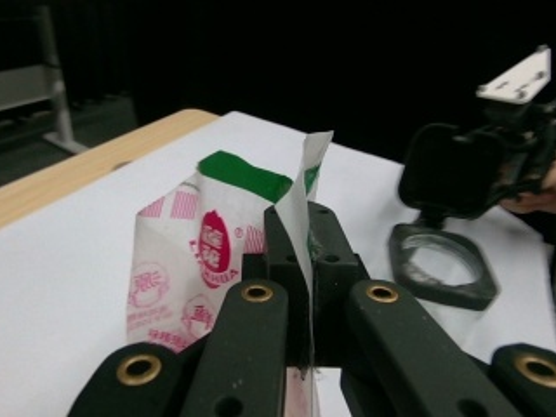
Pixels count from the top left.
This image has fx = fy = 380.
Operator: Depth to the point at column 341, row 327, please. Report lengths in cm. Leave out the unit.
Robot: 8.1
Operator: How far is the point at column 341, row 327 to the point at column 98, row 132 (cm)? Leave out the unit.
Robot: 224.0
Operator: Could you check which is nearer to the camera, the point at column 98, row 132 or the point at column 14, row 190?
Robot: point at column 14, row 190
Operator: From where this photo was taken, how far away is the point at column 92, row 214 (cm)? Leave out the unit.
Robot: 40.2
Operator: Range to the point at column 52, row 191 (cm)? Leave out the unit.
Robot: 45.6
